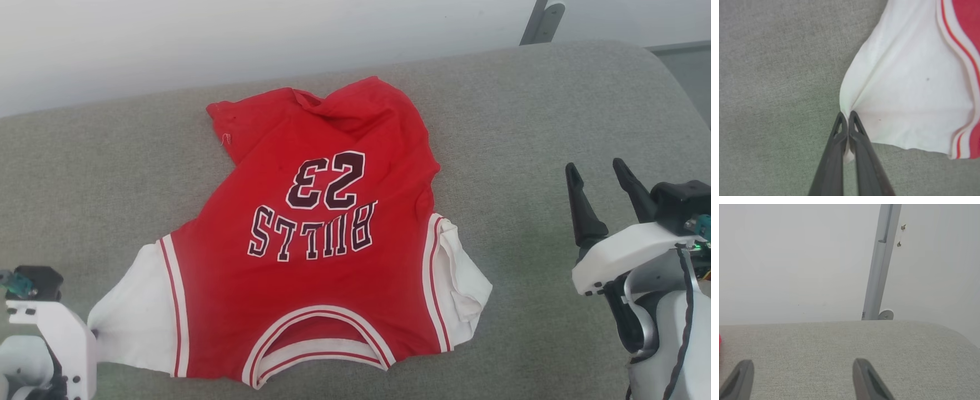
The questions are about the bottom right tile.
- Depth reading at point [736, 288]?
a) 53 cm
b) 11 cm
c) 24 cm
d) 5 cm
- a
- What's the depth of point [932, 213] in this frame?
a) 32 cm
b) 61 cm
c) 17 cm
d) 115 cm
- b
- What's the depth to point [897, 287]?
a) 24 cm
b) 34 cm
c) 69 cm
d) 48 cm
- c
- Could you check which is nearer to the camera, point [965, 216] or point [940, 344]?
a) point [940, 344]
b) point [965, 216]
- a
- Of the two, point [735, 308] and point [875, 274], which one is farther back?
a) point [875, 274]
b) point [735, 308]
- a
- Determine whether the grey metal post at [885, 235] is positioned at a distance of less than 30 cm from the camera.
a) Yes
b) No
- b
